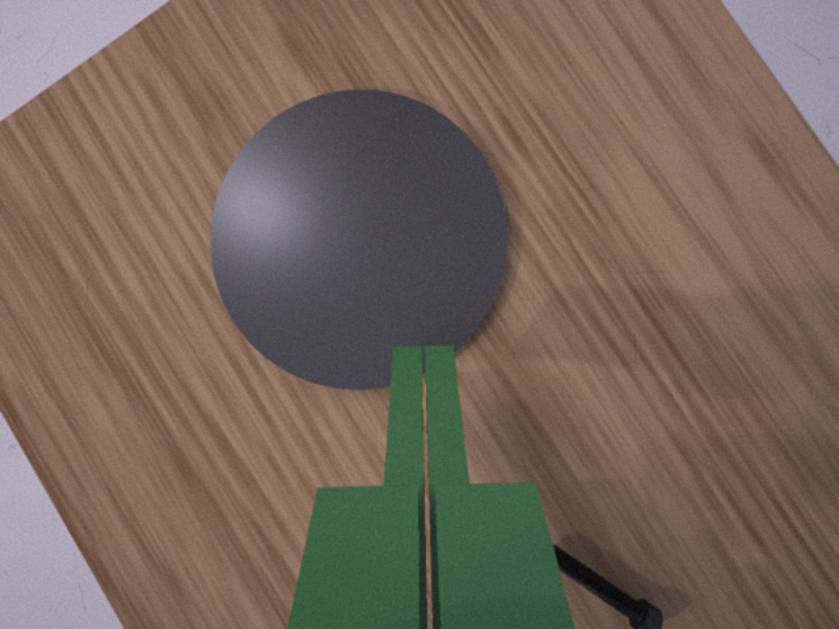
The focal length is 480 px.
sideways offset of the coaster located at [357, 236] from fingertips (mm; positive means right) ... -21
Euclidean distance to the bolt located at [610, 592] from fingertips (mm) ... 91
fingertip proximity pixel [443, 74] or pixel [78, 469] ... pixel [443, 74]
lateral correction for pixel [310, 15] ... left
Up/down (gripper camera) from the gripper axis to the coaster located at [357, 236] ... up
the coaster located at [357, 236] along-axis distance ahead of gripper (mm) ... 45
